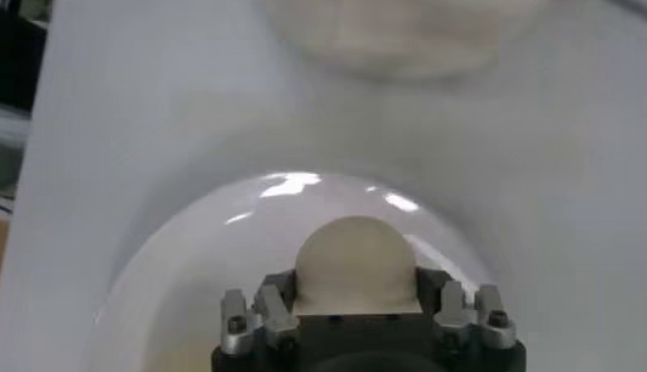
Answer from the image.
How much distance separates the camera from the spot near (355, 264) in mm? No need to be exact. 223
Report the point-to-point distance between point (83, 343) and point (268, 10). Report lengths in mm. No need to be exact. 309
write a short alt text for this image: a robot gripper with a smooth beige dome between its fingers, above a shiny white plate on a pale table.
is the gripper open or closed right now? open, with its fingers apart
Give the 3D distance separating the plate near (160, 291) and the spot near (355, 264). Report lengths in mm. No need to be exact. 162
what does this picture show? it's a slightly blurry view from a gripper over a glossy white plate on a light table, with a rounded beige object at the gripper and another beige round item partly in view at the top.
